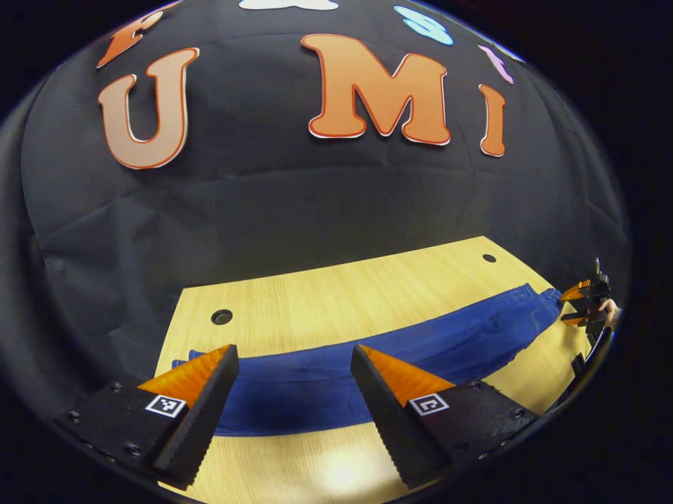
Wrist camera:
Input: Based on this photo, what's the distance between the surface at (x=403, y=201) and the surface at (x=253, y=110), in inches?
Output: Just about 17.3 in.
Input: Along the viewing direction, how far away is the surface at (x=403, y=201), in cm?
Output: 57.4 cm.
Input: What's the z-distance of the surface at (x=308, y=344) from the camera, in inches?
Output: Somewhere near 16.5 in.
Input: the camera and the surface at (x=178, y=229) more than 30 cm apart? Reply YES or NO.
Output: YES
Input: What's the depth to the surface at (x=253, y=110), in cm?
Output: Close to 32.5 cm.
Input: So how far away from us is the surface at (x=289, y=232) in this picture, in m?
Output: Its depth is about 0.549 m.
